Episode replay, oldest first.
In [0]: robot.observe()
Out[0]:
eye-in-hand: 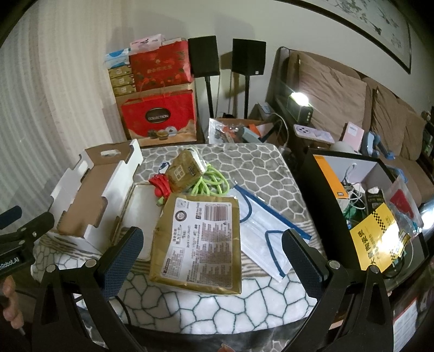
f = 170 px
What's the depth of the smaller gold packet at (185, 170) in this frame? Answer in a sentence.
The distance from the camera to the smaller gold packet at (185, 170) is 0.265 m.
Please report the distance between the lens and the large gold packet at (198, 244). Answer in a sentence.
By my estimate, the large gold packet at (198, 244) is 0.187 m from the camera.
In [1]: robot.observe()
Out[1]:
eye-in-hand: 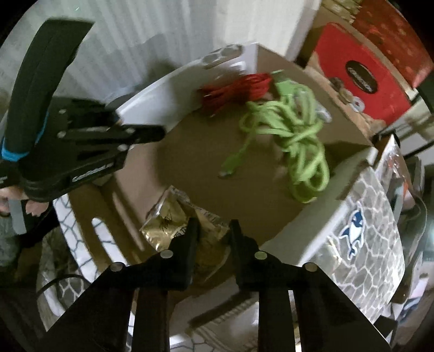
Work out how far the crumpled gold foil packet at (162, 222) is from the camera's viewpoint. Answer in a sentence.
Relative to the camera, the crumpled gold foil packet at (162, 222) sits at a depth of 0.139 m.
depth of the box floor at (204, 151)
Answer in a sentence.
From where the picture was taken, the box floor at (204, 151) is about 0.176 m away.
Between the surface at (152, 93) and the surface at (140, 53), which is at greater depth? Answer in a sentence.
As for the surface at (152, 93) and the surface at (140, 53), the farther away is the surface at (140, 53).
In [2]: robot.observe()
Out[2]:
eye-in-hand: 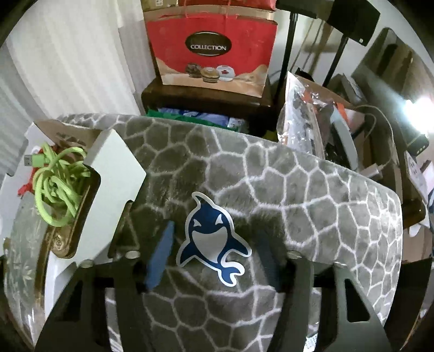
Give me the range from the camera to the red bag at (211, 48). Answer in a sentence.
From where the picture was taken, the red bag at (211, 48) is about 0.325 m away.
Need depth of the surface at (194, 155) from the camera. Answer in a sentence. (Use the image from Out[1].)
From the lens, the surface at (194, 155) is about 0.176 m away.
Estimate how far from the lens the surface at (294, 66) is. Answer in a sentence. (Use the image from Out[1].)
In camera coordinates, the surface at (294, 66) has a depth of 0.139 m.
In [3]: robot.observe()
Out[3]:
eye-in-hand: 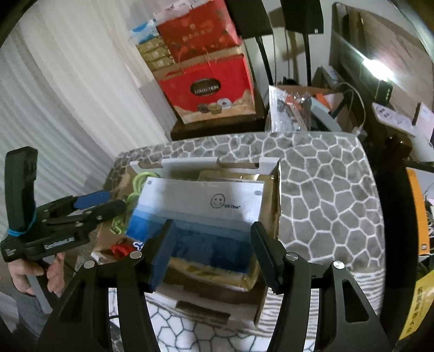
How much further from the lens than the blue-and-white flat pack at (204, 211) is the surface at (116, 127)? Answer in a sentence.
The depth gap between the blue-and-white flat pack at (204, 211) and the farther surface at (116, 127) is 0.268 m.
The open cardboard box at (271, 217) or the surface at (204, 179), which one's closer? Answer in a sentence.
Comparing the surface at (204, 179) with the open cardboard box at (271, 217), the nearer to the camera is the open cardboard box at (271, 217).
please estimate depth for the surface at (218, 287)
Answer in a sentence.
By my estimate, the surface at (218, 287) is 0.178 m from the camera.
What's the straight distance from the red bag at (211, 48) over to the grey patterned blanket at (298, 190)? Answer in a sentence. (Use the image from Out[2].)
The distance from the red bag at (211, 48) to the grey patterned blanket at (298, 190) is 0.397 m.
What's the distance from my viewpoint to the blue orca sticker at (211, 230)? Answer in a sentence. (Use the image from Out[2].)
The image puts the blue orca sticker at (211, 230) at a depth of 0.120 m.
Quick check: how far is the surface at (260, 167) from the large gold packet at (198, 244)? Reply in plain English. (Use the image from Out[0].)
Straight-line distance, the surface at (260, 167) to the large gold packet at (198, 244): 0.233 m.
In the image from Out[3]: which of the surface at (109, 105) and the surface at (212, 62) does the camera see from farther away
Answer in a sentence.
Ranking the surface at (109, 105) and the surface at (212, 62) by depth, the farther comes out as the surface at (212, 62).
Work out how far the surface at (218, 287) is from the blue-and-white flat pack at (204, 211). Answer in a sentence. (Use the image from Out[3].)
In the real scene, the surface at (218, 287) and the blue-and-white flat pack at (204, 211) are separated by 0.101 m, point to point.
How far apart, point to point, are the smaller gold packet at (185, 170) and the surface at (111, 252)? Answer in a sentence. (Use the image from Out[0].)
The Euclidean distance from the smaller gold packet at (185, 170) to the surface at (111, 252) measures 0.202 m.
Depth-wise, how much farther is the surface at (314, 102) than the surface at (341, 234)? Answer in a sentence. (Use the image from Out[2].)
How much farther the surface at (314, 102) is than the surface at (341, 234) from the camera: 0.300 m.
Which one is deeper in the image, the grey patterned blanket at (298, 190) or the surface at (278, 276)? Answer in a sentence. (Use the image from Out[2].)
In terms of distance to the camera, between the surface at (278, 276) and the grey patterned blanket at (298, 190) the larger belongs to the grey patterned blanket at (298, 190).
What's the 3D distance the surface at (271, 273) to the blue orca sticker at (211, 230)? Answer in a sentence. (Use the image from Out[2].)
Measured in 3D, the distance from the surface at (271, 273) to the blue orca sticker at (211, 230) is 0.058 m.
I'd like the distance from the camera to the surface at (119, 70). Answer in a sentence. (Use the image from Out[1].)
The depth of the surface at (119, 70) is 0.336 m.
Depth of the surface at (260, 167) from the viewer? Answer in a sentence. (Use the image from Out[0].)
From the lens, the surface at (260, 167) is about 0.358 m away.
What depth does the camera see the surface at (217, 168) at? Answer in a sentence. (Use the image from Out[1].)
The camera depth at the surface at (217, 168) is 0.168 m.
